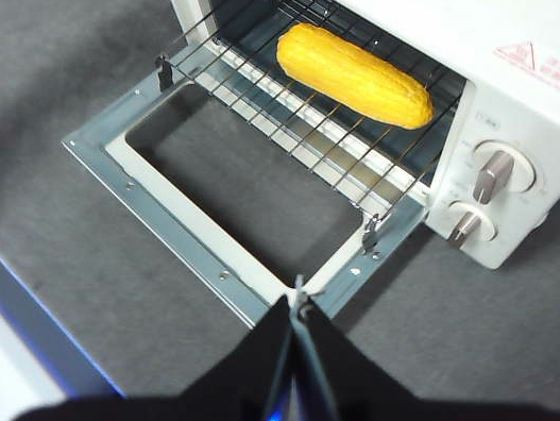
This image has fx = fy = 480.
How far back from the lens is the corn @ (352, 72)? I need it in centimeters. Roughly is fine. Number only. 36
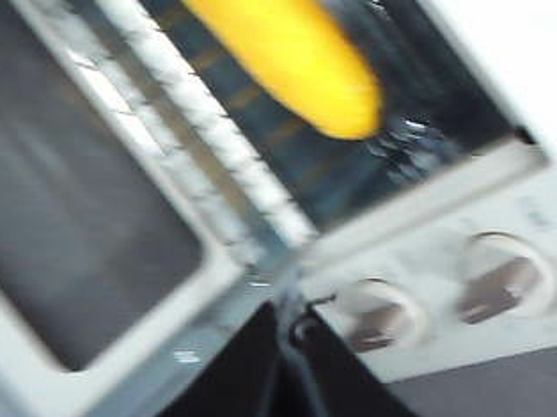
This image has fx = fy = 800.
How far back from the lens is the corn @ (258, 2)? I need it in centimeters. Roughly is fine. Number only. 33
